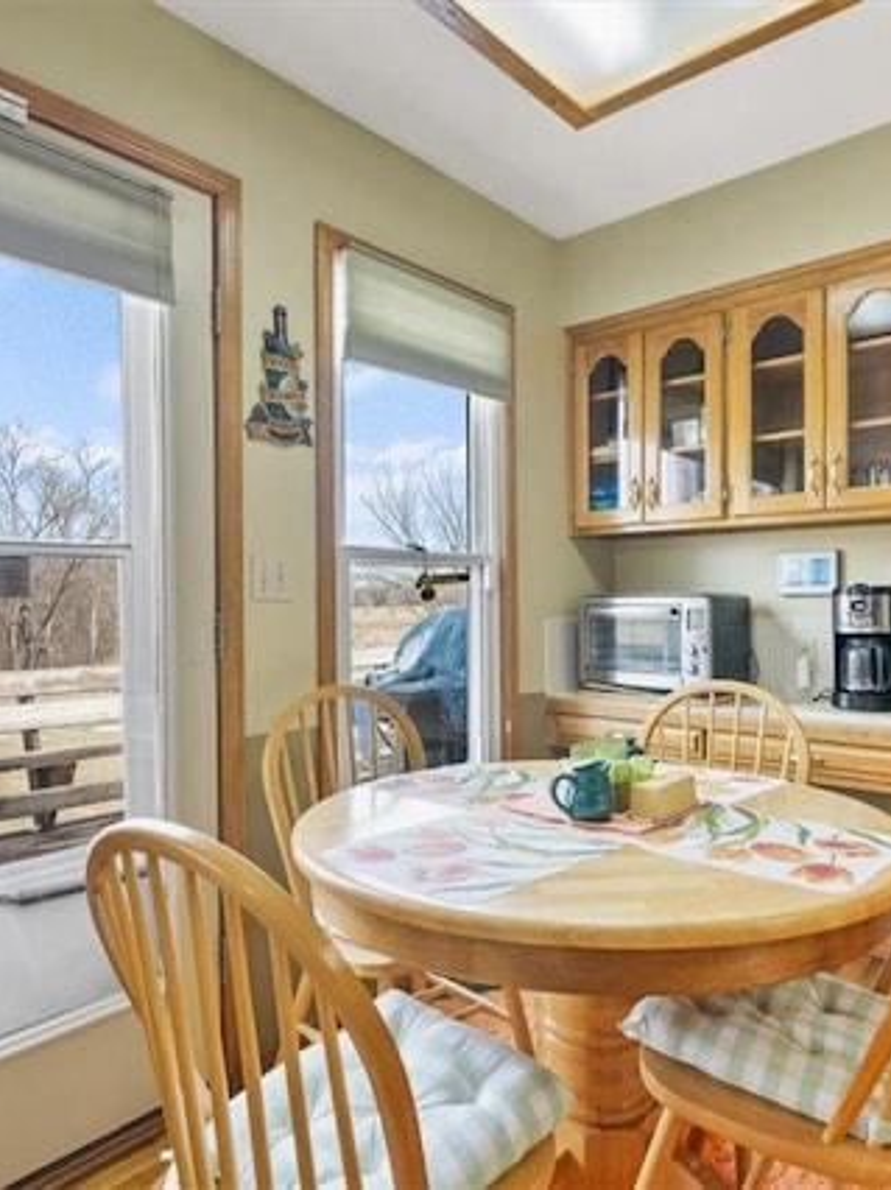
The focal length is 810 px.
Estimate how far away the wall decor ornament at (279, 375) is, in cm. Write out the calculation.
Opposite edges: (279, 304), (279, 445)
Physical size ≈ 36.5 cm
Apparent size = 445 − 304 = 141 px
Depth = focal length × physical size ÷ apparent size = 810 × 36.5 ÷ 141 = 209.7 cm
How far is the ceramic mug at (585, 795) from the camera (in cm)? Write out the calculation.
Opposite edges: (549, 792), (614, 792)
Physical size ≈ 11.6 cm
Apparent size = 614 − 549 = 65 px
Depth = focal length × physical size ÷ apparent size = 810 × 11.6 ÷ 65 = 144.6 cm
